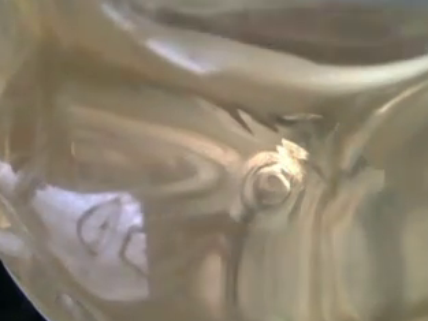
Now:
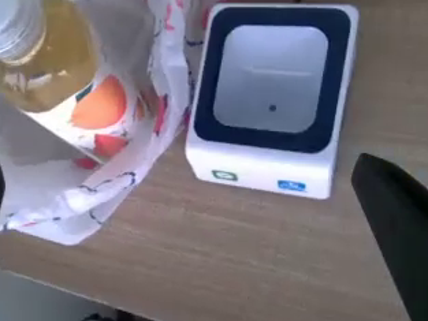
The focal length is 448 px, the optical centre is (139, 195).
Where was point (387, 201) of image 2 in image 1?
on the gripper
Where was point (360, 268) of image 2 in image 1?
out of view
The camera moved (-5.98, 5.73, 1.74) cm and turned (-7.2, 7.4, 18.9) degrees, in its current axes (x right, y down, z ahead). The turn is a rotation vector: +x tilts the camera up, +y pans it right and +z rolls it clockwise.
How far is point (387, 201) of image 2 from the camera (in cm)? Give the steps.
In image 1: it moves with the camera, so can't triangulate
Depth ≈ 10.5 cm
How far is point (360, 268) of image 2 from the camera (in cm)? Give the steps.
In image 1: out of view, so can't triangulate
Depth ≈ 29.5 cm
